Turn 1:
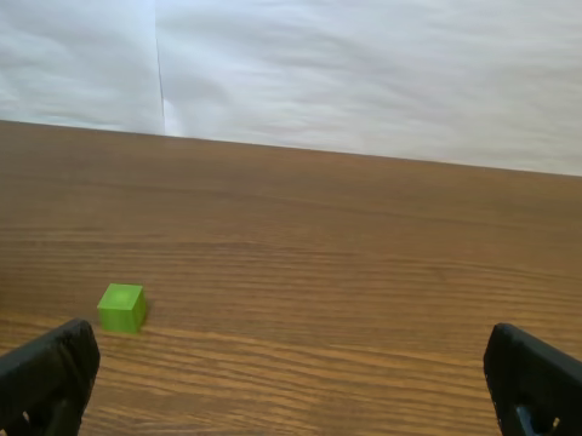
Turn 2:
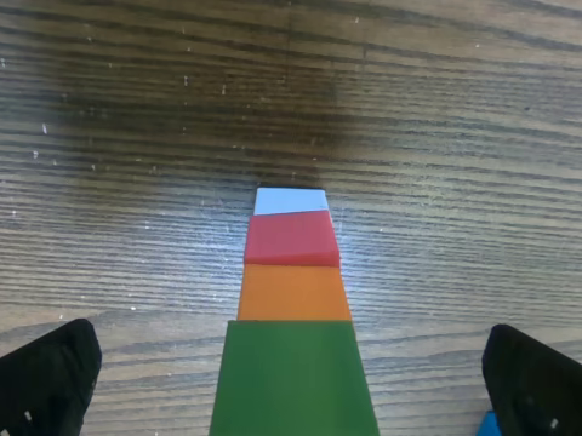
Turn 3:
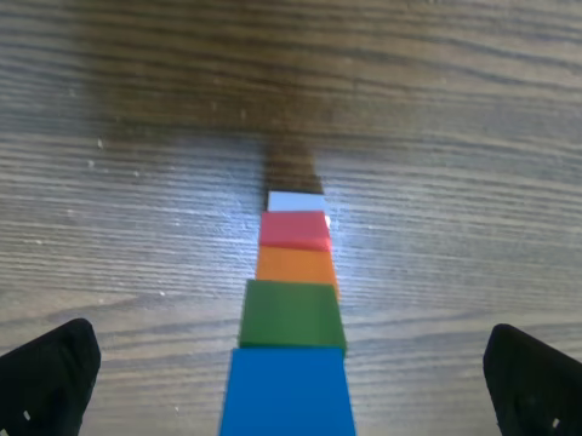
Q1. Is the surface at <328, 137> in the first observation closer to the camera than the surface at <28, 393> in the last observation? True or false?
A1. false

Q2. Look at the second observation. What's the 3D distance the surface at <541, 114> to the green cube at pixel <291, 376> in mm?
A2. 133

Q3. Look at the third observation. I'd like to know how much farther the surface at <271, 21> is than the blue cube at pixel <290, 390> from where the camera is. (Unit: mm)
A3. 81

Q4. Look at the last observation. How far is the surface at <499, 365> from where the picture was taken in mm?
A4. 92

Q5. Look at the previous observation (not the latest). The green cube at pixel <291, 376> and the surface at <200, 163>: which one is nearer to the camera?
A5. green cube at pixel <291, 376>

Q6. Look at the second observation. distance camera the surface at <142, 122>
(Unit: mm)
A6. 140

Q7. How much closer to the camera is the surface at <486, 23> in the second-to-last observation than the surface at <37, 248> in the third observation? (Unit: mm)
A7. 63

